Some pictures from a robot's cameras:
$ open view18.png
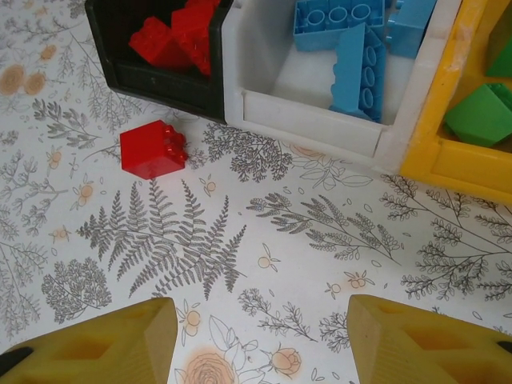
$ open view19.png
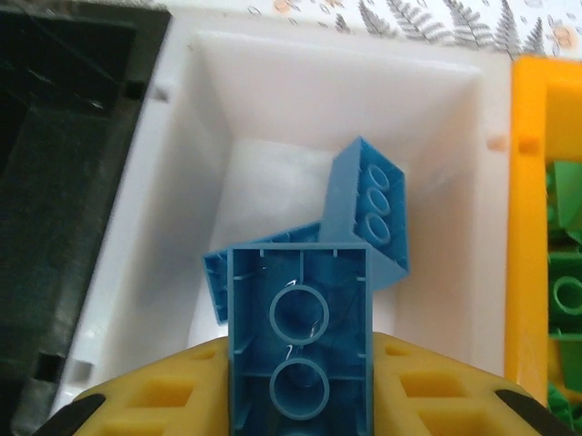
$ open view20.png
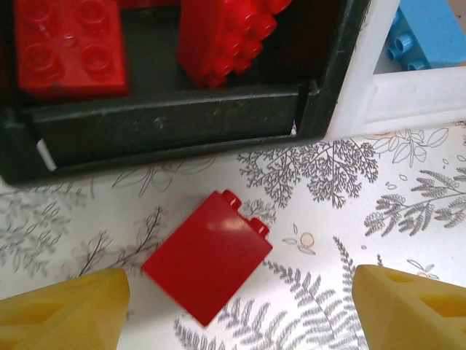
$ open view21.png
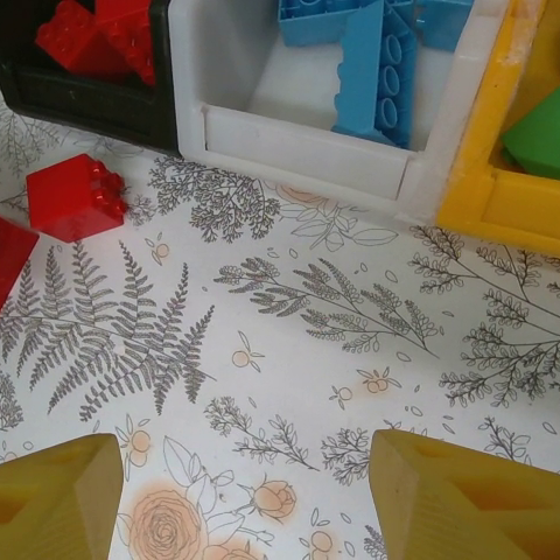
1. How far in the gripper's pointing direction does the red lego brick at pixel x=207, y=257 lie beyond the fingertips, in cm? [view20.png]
Estimated 1.0 cm.
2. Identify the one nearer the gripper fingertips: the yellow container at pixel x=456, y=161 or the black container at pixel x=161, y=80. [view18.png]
The closer one is the yellow container.
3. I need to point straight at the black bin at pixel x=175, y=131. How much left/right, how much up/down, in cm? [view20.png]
Move 2.3 cm left and 4.2 cm up to align with the black bin at pixel x=175, y=131.
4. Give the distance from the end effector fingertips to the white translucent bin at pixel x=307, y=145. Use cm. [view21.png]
Close to 13.5 cm.
